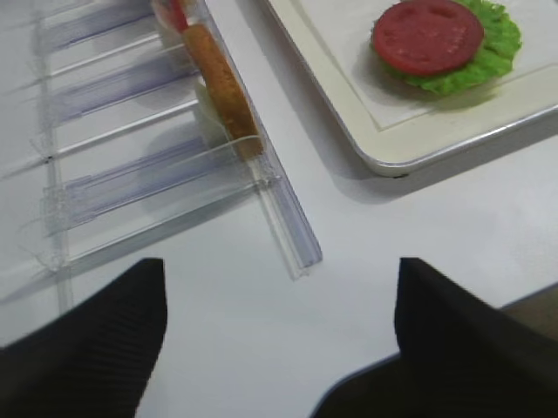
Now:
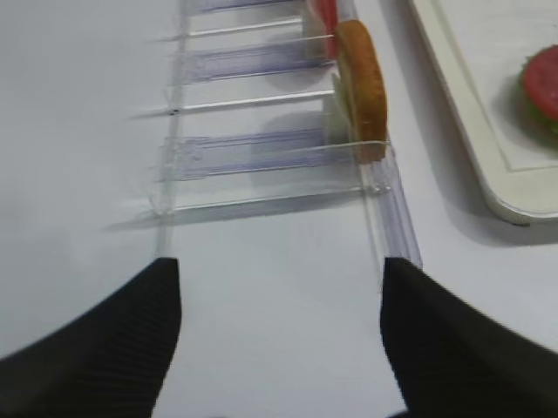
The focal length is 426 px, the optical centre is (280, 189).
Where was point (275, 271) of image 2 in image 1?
[187, 290]
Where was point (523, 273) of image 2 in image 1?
[413, 220]
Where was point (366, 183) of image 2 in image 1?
[257, 177]
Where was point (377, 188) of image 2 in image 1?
[267, 180]
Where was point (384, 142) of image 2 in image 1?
[257, 135]
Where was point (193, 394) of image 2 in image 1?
out of view
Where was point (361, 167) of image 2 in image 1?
[249, 164]
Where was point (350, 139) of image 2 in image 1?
[226, 141]
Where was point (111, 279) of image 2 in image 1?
hidden
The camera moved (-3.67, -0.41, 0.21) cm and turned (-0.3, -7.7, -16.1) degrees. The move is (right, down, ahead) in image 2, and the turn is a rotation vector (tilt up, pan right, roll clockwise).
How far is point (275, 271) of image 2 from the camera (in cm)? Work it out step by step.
In image 1: (187, 290)
Lens distortion: small
Without the rotation = (187, 290) rotated by (0.3, 7.7, 16.1) degrees = (222, 264)
Disparity in x = 222 - 275 = -53 px
Pixels from centre = 222 - 280 = -58 px
Depth = (focal length * move right - pixels from centre * move ahead) / disparity = (426 * (-3.67) - (-58) * 0.21) / (-53) = (-1563.42 - (-12.18)) / (-53) = -1551.24 / (-53) = 29.3 cm
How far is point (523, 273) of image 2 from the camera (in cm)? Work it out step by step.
In image 1: (413, 220)
Lens distortion: small
Without the rotation = (413, 220) rotated by (0.3, 7.7, 16.1) degrees = (464, 265)
Disparity in x = 464 - 523 = -59 px
Pixels from centre = 464 - 280 = 184 px
Depth = (focal length * move right - pixels from centre * move ahead) / disparity = (426 * (-3.67) - 184 * 0.21) / (-59) = (-1563.42 - 38.64) / (-59) = -1602.06 / (-59) = 27.2 cm
